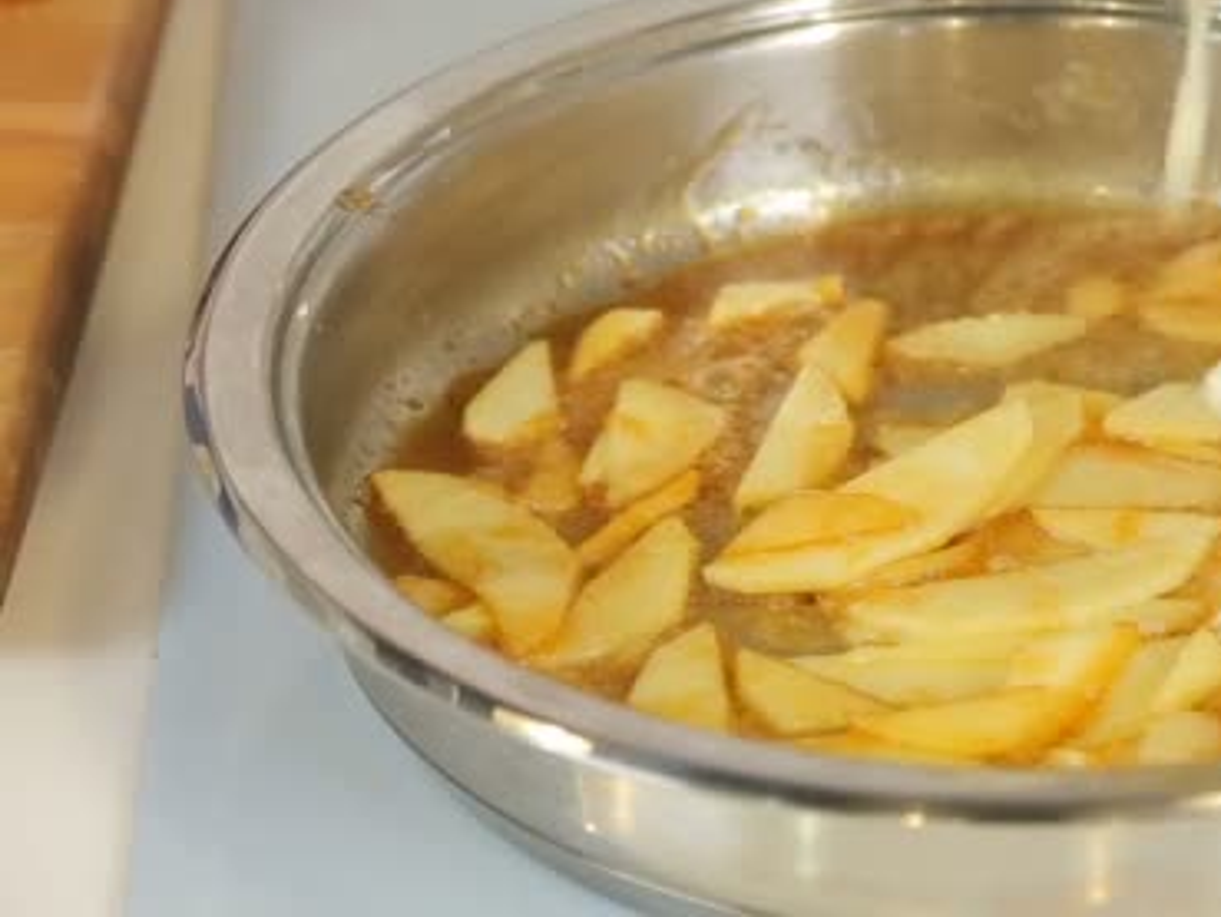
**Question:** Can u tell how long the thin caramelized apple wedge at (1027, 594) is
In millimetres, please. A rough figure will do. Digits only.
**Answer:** 63

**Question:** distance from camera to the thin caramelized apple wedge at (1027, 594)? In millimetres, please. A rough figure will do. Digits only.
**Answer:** 751

